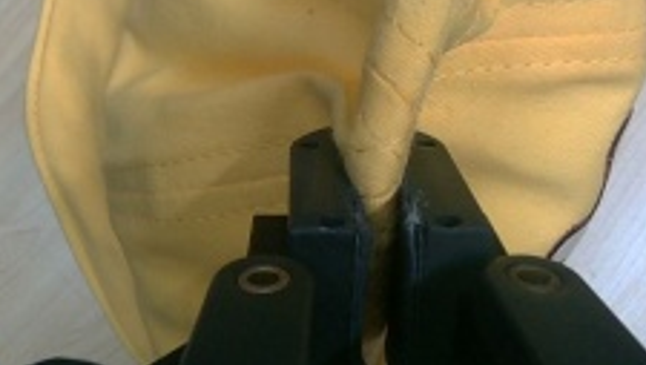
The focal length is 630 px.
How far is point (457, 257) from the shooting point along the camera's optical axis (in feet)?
0.269

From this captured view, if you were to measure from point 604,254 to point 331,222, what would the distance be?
0.257 m

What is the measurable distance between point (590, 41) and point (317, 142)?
68 millimetres

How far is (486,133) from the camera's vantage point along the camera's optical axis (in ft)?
0.452

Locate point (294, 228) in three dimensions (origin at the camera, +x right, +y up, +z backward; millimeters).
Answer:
(-4, -6, -82)

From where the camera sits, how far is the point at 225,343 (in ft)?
0.207

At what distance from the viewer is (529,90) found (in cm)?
13.7

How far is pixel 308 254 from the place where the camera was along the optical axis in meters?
0.082

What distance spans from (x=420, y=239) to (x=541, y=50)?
0.073m

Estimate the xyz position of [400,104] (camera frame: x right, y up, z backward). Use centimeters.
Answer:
(1.1, 1.1, -8.7)

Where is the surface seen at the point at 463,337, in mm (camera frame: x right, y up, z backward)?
(18, -20, -83)

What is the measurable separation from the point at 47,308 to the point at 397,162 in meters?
0.278

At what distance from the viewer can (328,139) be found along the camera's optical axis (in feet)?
0.368

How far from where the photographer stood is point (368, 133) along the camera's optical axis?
0.089 m

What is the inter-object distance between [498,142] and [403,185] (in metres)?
0.053

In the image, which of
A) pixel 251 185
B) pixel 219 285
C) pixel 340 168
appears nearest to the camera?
pixel 219 285

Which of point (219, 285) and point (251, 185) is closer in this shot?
point (219, 285)

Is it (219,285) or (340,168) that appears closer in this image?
(219,285)

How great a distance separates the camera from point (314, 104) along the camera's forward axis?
12.8cm

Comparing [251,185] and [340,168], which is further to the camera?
[251,185]

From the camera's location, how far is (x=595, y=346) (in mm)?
63

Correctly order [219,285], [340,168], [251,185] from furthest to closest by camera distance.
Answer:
[251,185]
[340,168]
[219,285]

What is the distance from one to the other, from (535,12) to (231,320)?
10.3 cm
